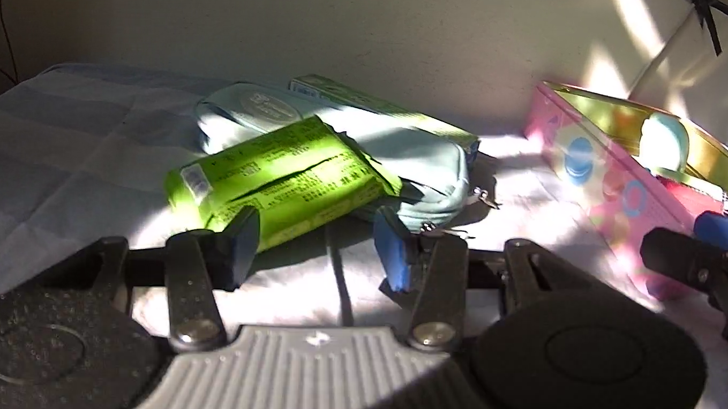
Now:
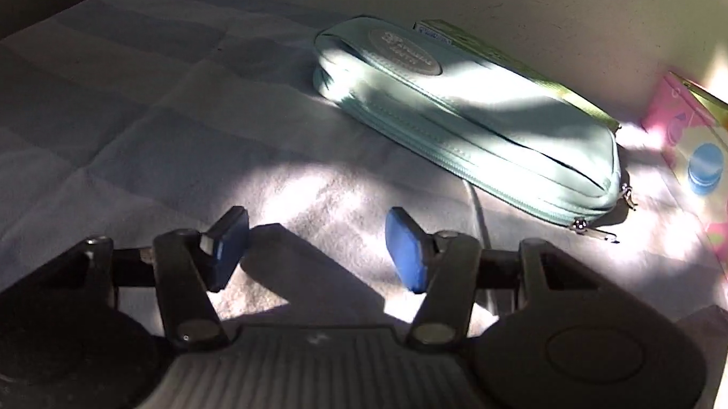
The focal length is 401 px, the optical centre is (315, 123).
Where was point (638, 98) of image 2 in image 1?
[517, 111]
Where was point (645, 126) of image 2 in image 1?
[526, 134]
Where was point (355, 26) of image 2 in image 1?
[229, 92]
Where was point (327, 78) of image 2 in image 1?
[206, 138]
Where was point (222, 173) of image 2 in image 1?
[126, 217]
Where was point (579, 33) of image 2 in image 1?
[446, 65]
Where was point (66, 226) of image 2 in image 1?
[17, 263]
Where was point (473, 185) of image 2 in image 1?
hidden
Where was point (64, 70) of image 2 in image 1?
[3, 148]
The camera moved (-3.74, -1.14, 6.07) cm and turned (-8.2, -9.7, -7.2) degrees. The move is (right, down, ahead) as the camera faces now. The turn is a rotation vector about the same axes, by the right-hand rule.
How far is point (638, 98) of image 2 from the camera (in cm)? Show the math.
In image 1: (517, 111)
Lens distortion: too large to triangulate
Depth by eye ≈ 35.4 cm
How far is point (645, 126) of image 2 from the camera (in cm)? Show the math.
In image 1: (526, 134)
Lens distortion: too large to triangulate
Depth by eye ≈ 33.0 cm
